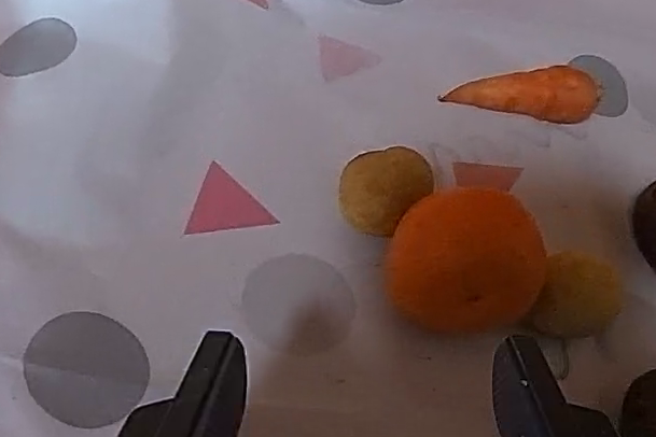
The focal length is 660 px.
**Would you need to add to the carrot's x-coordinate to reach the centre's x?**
no

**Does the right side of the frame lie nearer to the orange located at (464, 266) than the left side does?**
yes

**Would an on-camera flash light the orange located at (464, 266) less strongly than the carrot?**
no

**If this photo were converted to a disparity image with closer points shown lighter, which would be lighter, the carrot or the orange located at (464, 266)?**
the orange

